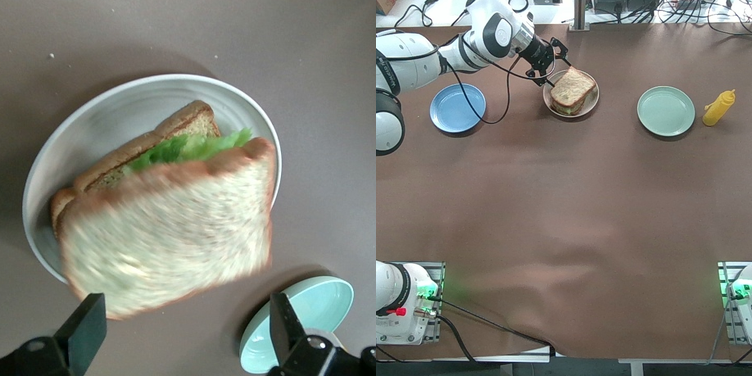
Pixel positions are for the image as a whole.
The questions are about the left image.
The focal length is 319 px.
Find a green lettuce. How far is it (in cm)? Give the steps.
Position in the image: (189, 147)
Edges: (140, 155), (251, 136)
Size in the image = sqrt((251 - 140)^2 + (155 - 136)^2) = 113 px
Actual size: about 8.0 cm
Distance from the camera = focal length * actual size / size in the image = 319 * 8.0 / 113 = 22.6 cm
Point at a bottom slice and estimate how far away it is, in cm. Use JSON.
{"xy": [180, 126], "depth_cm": 22.1}
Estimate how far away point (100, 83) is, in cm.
20.3
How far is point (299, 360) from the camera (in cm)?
9.7
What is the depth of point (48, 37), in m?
0.178
